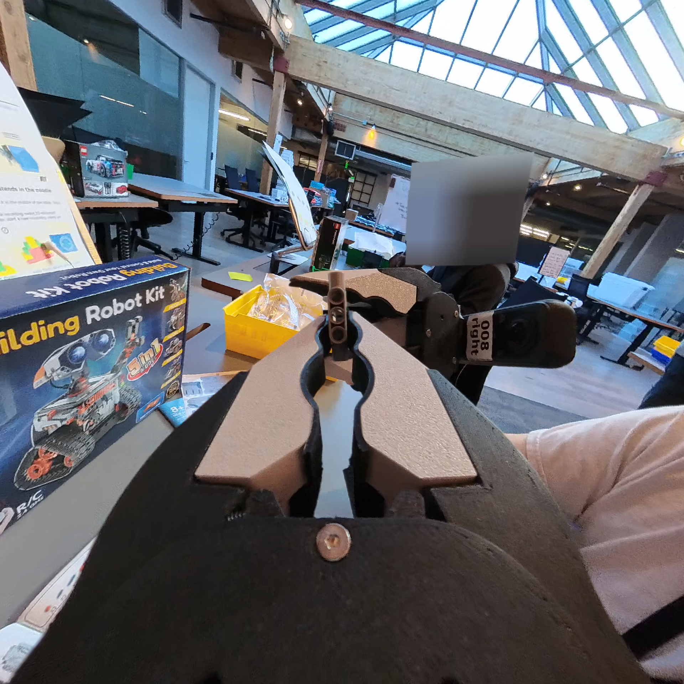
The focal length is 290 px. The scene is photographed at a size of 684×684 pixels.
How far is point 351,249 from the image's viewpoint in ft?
5.667

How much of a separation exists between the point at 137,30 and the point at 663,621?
6672 mm

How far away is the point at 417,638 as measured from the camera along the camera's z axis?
0.132 ft

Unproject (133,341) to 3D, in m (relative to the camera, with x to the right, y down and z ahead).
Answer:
(-0.251, -0.001, 0.345)

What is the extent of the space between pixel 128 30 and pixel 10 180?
593.0cm

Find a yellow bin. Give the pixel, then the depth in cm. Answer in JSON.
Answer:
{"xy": [252, 333], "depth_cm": 61.8}

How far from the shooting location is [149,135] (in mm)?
4715

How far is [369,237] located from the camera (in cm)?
183.7

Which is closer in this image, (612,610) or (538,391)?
(612,610)

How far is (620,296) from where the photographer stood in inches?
171.39

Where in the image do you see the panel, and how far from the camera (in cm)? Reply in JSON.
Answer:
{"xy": [336, 296], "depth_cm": 12.2}

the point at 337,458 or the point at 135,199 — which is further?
the point at 135,199

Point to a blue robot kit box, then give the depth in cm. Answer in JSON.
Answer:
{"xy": [92, 351], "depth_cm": 29.7}

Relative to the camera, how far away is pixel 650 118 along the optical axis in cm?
496.9

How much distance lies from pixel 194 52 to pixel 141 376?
7.188m

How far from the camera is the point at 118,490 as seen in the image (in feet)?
1.107

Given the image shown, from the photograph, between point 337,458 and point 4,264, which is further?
point 337,458

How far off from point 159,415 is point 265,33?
7.138 metres

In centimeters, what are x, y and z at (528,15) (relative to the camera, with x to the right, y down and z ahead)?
(313.6, -549.0, 482.5)

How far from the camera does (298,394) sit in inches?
3.39
